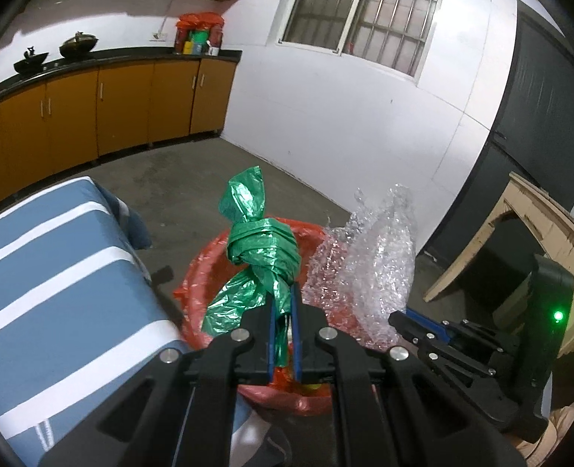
Relative to the camera, the round red plastic-lined bin near (206, 259) sits at a depth of 27.1 centimetres.
From the lens, pixel (138, 91) is about 107.7 centimetres away.
The camera is separated from pixel (302, 67) by 127.1 centimetres.
Between pixel (453, 282) and pixel (314, 407), the nearer to the camera turns out to be pixel (314, 407).
